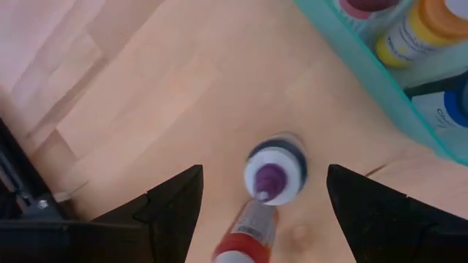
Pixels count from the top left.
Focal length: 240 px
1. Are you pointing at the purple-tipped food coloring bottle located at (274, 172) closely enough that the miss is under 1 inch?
yes
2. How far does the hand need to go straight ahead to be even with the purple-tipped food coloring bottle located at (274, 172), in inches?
0.6 inches
